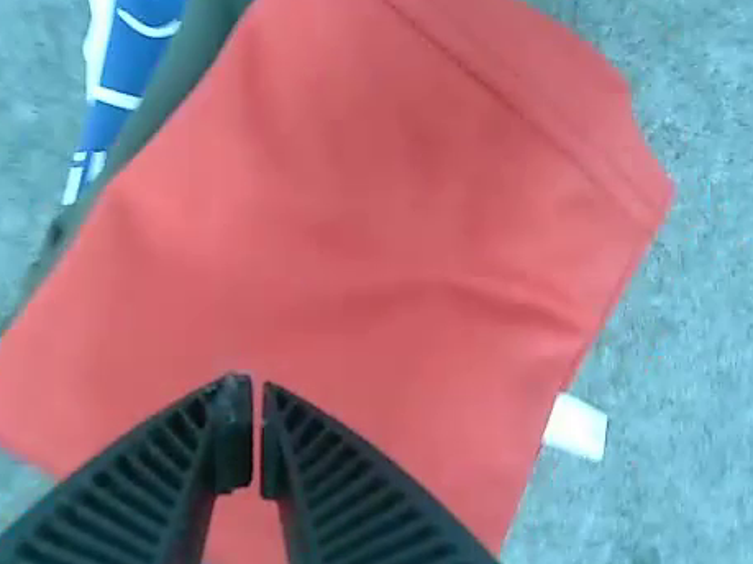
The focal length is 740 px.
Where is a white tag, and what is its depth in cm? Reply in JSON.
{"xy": [576, 428], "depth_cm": 30.1}
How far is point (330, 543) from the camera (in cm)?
9.3
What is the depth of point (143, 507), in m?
0.10
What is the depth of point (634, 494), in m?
0.31
